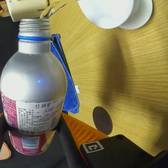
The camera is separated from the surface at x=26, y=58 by 8.1 cm.
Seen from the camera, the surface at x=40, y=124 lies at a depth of 10.0 cm.
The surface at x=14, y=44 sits 42.8 cm from the camera.
